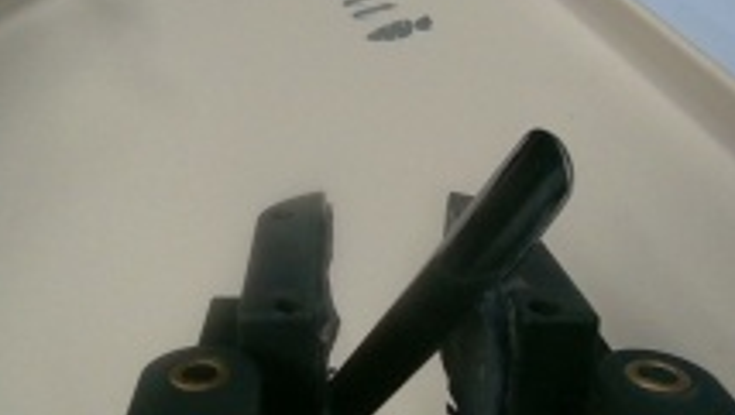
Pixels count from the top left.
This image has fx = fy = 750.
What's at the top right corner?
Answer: A pale blue area beyond a beige edge
Need the farther of pixel (231, 241) and the dark handle located at (479, 241) from the camera. Reply in plain English.
Answer: I'd go with pixel (231, 241).
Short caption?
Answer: Gripper jaws and a dark rod over a pale surface
am i right that pixel (29, 73) is further from camera than pixel (341, 231)
Answer: yep
Pixel (135, 132) vs pixel (386, 180): is the first one nearer the camera?
Answer: nope
Depth estimate for pixel (616, 413), please. Reply in plain English.
Answer: Roughly 6.8 centimetres.
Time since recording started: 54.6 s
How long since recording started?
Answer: 54.6 s
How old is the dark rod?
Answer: The photo can't show how old it is.
